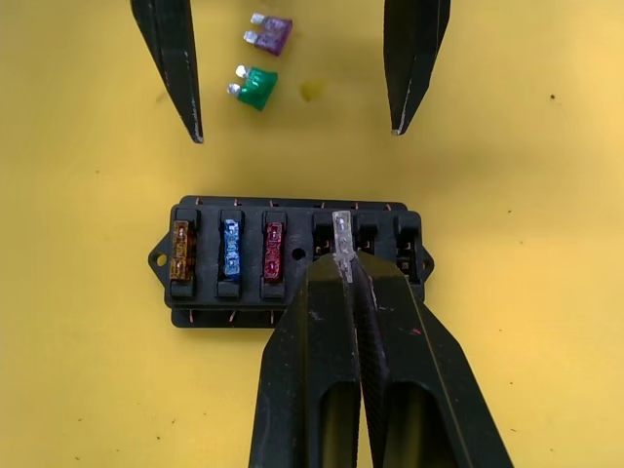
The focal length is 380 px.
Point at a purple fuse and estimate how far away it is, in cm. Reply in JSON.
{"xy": [271, 39], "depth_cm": 17.3}
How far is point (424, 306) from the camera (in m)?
0.072
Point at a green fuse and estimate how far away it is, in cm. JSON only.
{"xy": [258, 85], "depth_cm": 16.5}
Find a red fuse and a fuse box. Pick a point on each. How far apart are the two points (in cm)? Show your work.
Red fuse: at (274, 228), depth ~ 12.6 cm
Fuse box: at (230, 260), depth ~ 11.9 cm
Difference in the image plane ~ 1.7 cm
Depth difference = 12.6 - 11.9 = 0.7 cm
Straight-line distance = sqrt(difference in the image plane**2 + depth difference**2) = sqrt(1.7**2 + 0.7**2) = 1.8 cm
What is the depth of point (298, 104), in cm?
17.1
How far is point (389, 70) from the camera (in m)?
0.140
